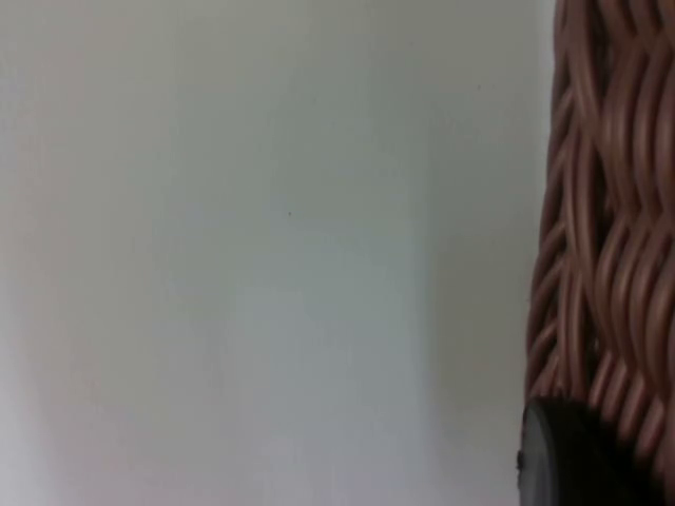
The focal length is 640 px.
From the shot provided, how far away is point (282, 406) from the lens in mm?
251

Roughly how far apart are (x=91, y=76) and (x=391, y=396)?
6.54 inches

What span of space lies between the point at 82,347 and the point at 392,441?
13.1 cm

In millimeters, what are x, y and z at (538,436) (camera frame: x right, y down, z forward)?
(38, 33, 125)

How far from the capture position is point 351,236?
25.4 centimetres

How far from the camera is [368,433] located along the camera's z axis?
10.61 inches

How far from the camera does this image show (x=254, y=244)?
0.238 m

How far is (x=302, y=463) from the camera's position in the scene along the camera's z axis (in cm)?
25.8

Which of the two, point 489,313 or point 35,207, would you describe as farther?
point 489,313

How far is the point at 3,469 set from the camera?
0.213 metres

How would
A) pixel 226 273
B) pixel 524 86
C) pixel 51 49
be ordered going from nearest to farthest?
pixel 51 49 → pixel 226 273 → pixel 524 86

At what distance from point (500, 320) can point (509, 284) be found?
0.017m

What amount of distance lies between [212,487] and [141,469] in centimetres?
2.8

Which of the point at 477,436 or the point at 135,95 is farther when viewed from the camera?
the point at 477,436

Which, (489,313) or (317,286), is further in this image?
(489,313)

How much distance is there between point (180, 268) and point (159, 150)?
0.041 m

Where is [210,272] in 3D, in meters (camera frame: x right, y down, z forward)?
(-0.047, 0.003, 0.233)

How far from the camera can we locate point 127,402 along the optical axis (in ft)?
0.744

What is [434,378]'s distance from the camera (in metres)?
0.280

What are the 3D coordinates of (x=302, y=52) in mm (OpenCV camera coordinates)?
(-14, -77, 235)

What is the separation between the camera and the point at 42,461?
8.57 inches

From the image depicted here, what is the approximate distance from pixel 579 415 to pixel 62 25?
0.185 m

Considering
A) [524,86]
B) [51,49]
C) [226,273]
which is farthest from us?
[524,86]
